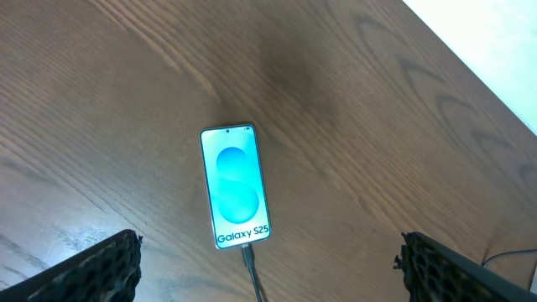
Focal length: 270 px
**Question:** How far from the tips of my gripper is the phone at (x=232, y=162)?
**Answer:** 0.247 m

